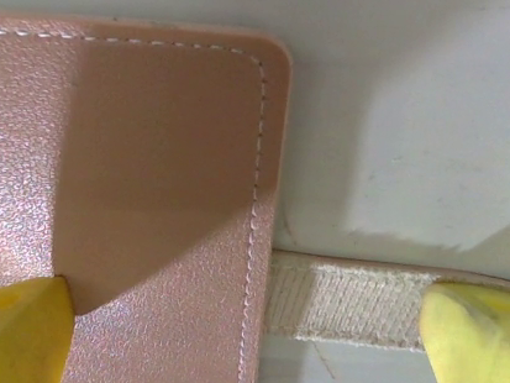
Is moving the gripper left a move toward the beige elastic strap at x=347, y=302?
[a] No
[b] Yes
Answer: a
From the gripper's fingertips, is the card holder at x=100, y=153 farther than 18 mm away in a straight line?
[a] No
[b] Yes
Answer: b
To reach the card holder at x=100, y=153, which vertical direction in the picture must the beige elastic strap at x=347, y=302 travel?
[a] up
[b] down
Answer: a
